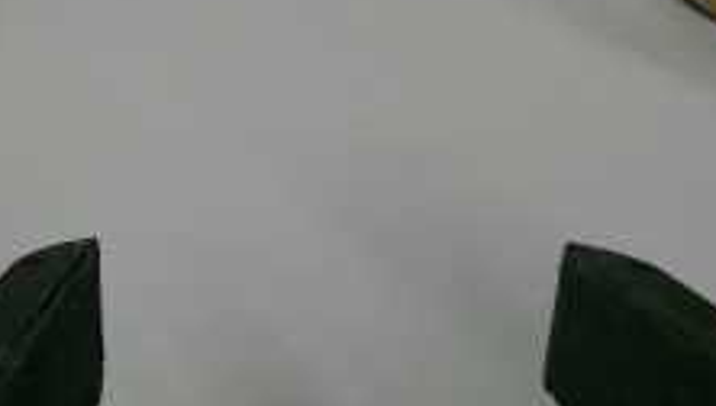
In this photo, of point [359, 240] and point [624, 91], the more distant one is point [624, 91].
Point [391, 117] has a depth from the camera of 22 centimeters.
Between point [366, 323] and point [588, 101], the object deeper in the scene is point [588, 101].
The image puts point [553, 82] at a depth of 22 centimeters.
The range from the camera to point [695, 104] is 21 centimeters.
